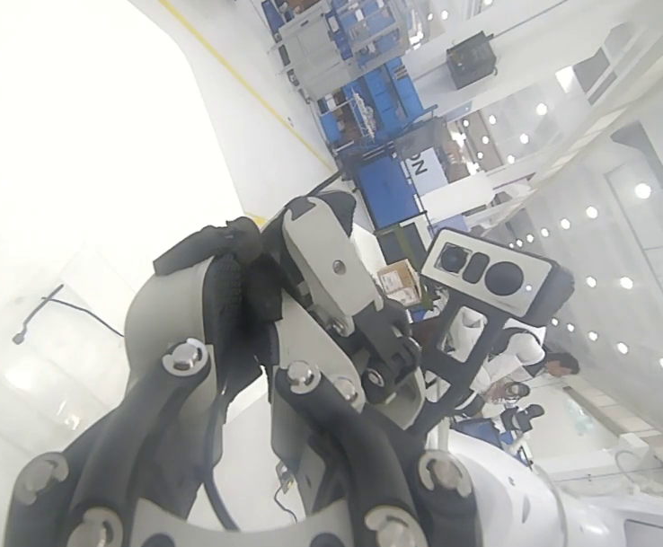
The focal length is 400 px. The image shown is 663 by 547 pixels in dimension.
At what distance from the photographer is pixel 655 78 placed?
17.826 ft

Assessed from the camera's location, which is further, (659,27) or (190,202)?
(659,27)

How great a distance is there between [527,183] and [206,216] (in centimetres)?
681.3

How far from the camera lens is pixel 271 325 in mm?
109

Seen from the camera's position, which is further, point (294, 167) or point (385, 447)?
point (294, 167)

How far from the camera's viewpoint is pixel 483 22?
5.294m

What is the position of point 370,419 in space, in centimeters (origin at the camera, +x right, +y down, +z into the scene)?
(0.7, 3.1, 8.7)

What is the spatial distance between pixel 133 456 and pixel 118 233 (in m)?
0.332

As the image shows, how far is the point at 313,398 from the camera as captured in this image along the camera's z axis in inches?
3.42

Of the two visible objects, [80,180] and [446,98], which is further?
[446,98]

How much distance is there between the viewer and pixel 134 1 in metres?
1.987

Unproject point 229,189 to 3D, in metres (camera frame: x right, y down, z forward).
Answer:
(-0.172, -0.136, 0.631)

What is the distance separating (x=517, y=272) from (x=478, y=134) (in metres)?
6.864

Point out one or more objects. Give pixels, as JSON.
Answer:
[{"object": "black strap", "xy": [214, 494]}]

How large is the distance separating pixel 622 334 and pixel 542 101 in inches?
139.64

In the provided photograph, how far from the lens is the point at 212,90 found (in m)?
2.621

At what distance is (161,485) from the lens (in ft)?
0.236

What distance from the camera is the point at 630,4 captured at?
195.85 inches
